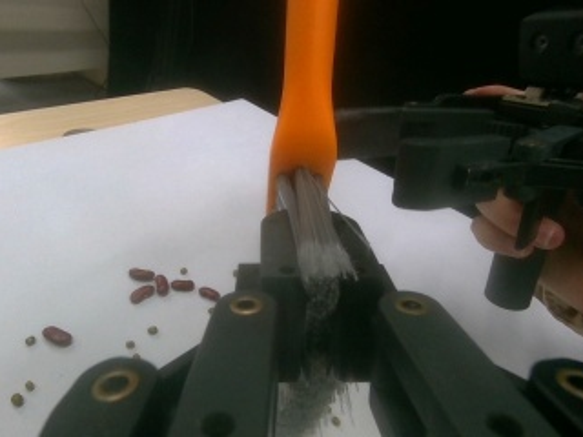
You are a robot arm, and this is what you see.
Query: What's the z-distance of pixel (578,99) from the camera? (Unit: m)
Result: The camera is 0.177 metres from pixel (578,99).
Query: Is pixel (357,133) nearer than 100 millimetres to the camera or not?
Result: Nope
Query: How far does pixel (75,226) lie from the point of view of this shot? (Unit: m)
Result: The camera is 0.289 metres from pixel (75,226).
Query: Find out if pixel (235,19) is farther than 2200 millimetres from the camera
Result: Nope
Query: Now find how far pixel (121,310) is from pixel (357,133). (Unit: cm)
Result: Looks like 17.9 centimetres.
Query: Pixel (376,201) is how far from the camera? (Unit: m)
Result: I'd estimate 0.462 metres.
